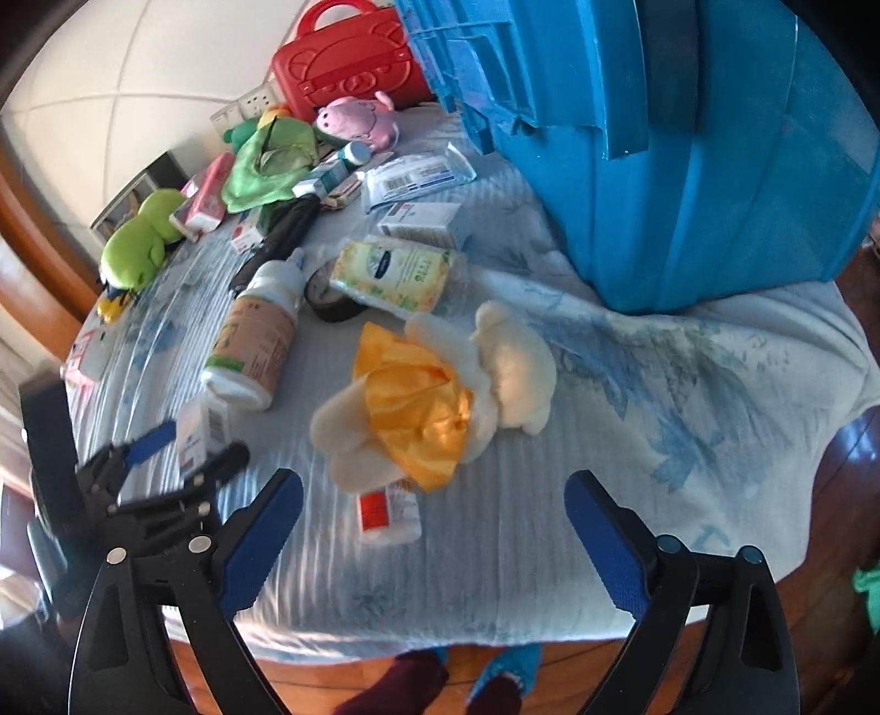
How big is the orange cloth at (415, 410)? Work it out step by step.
Real size ≈ 5.9 cm
Opposite edges: (357, 350), (461, 456)
Size in pixels = sqrt((461 - 357)^2 + (456 - 350)^2) = 148 px
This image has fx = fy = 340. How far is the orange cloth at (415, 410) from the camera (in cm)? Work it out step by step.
Depth = focal length * real size / size in pixels = 340 * 5.9 / 148 = 13.6 cm
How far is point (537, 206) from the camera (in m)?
0.246
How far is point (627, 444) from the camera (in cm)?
14.5
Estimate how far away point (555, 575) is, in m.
0.125
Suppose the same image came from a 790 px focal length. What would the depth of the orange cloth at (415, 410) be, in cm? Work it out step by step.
Depth = focal length * real size / size in pixels = 790 * 5.9 / 148 = 31.5 cm
